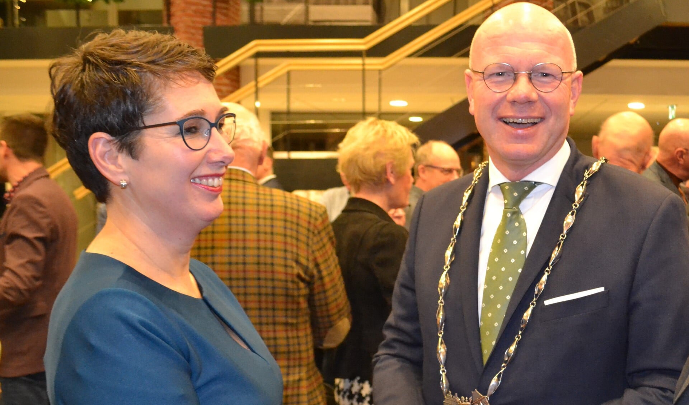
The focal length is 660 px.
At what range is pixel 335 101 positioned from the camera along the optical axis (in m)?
8.82

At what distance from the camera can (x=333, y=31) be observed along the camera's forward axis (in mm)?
8852

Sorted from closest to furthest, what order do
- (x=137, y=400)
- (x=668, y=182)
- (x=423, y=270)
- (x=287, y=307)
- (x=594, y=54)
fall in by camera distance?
(x=137, y=400) < (x=423, y=270) < (x=287, y=307) < (x=668, y=182) < (x=594, y=54)

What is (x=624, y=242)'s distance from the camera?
4.68 ft

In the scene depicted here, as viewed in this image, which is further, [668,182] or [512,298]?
[668,182]

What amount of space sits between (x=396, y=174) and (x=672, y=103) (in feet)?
22.5

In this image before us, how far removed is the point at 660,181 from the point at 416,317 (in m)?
2.45

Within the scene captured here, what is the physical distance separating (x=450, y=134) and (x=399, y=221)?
3.00m

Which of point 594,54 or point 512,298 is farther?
point 594,54

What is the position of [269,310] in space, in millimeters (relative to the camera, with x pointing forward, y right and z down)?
(2463, -278, 400)

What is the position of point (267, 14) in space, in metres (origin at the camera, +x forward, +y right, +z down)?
(9.84, -1.15, -2.78)

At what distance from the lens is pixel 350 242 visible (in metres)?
2.88

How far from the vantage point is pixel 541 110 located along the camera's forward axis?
1.56 metres

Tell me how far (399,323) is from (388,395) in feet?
0.65

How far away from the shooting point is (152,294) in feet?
4.21

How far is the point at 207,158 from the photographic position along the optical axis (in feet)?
4.53

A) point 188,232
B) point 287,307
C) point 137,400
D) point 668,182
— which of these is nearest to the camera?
point 137,400

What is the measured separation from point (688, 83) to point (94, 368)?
901cm

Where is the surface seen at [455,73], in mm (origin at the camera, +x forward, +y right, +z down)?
(7965, 1329, -1548)

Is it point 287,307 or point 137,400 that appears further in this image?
point 287,307

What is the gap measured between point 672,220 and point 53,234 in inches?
97.2

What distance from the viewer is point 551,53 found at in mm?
1552

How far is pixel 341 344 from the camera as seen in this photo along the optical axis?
113 inches
